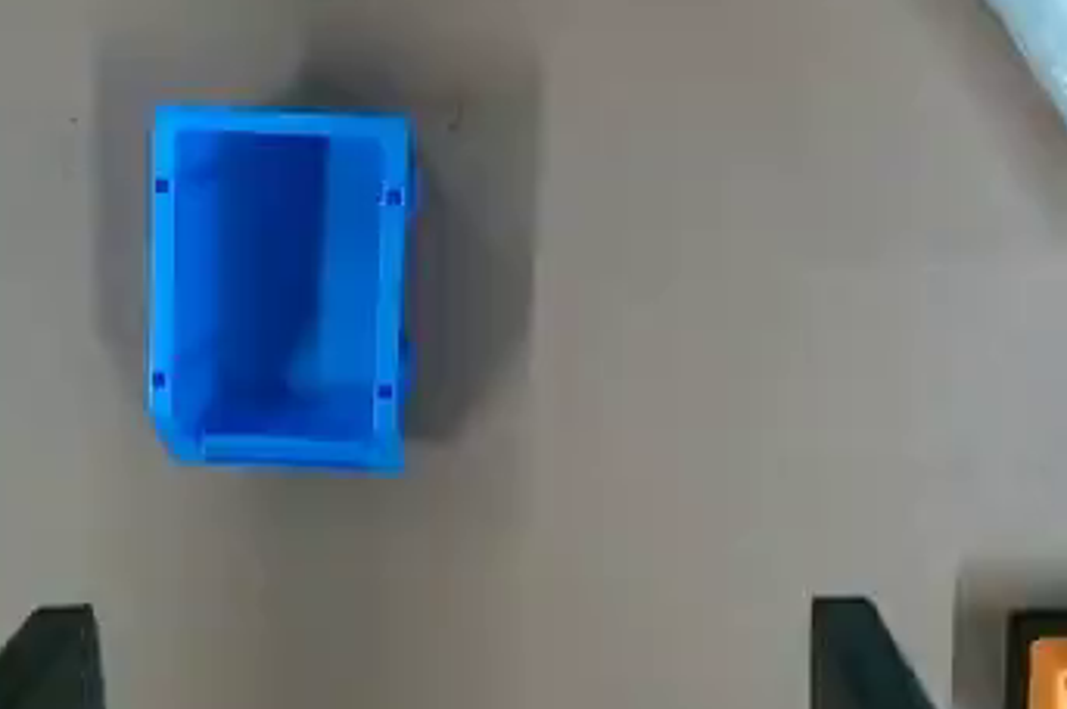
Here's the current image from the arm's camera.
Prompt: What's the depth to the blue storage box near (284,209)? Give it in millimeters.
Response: Around 604 mm.

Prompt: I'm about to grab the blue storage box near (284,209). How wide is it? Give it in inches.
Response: 4.4 in wide.

